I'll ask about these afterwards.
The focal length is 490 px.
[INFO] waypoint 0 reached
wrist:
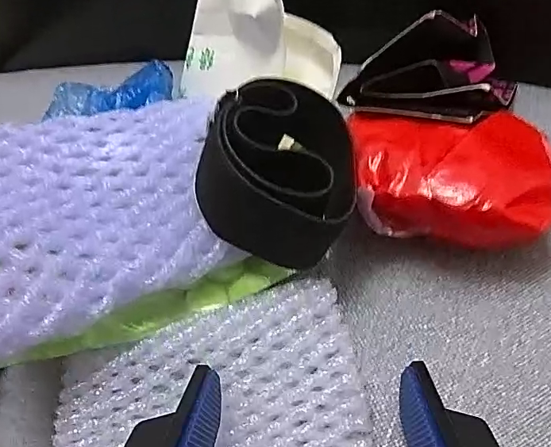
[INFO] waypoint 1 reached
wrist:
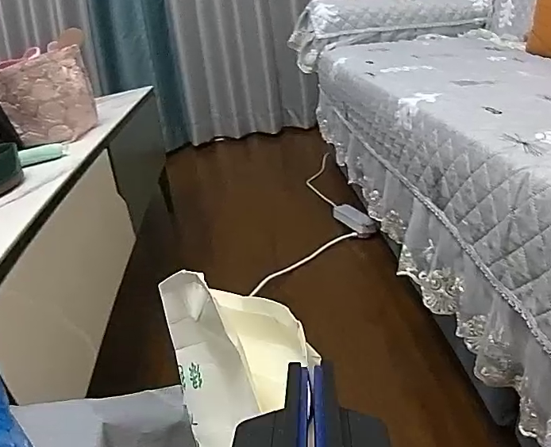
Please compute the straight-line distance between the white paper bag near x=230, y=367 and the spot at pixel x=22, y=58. Best guess: 930mm.
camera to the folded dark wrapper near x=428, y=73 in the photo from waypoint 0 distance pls Depth: 168mm.
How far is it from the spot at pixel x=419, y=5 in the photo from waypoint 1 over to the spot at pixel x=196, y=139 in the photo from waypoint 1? They're about 1137mm apart.
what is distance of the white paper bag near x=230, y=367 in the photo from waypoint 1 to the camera It's 140mm away.
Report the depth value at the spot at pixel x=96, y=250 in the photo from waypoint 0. Approximately 130mm.
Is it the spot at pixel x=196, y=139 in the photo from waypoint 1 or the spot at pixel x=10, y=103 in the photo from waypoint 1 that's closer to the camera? It looks like the spot at pixel x=10, y=103 in the photo from waypoint 1 is nearer.
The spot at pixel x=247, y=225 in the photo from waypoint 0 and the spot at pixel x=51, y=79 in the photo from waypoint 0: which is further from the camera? The spot at pixel x=51, y=79 in the photo from waypoint 0 is deeper.
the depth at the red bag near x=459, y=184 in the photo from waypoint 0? Maybe 131mm.
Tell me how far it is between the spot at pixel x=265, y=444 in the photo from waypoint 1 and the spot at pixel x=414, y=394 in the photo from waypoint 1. Around 702mm, point to point.
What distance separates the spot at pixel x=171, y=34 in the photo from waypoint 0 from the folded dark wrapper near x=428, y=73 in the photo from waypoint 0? Estimated: 191mm.
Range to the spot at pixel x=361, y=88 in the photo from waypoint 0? The camera is 173mm from the spot at pixel x=361, y=88 in the photo from waypoint 0.
